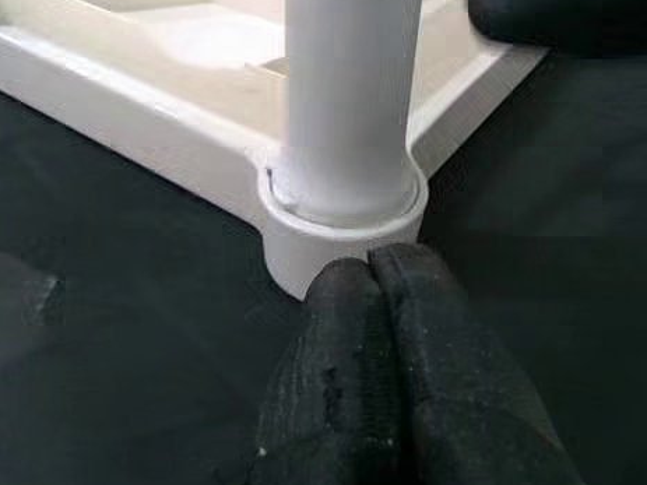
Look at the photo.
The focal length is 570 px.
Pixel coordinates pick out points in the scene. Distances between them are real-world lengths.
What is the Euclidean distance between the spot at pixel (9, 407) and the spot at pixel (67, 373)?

1.6 cm

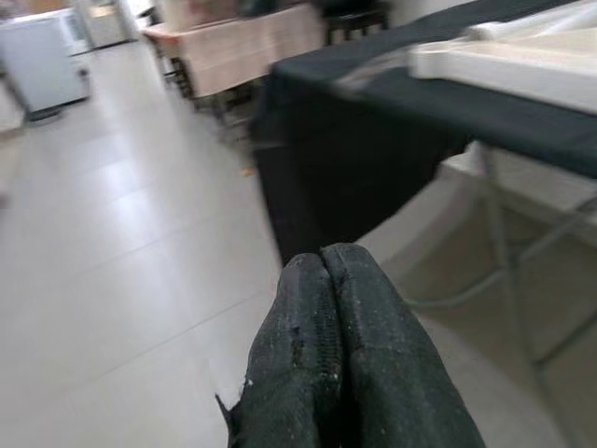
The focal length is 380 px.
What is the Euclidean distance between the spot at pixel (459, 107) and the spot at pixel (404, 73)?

15.6 cm

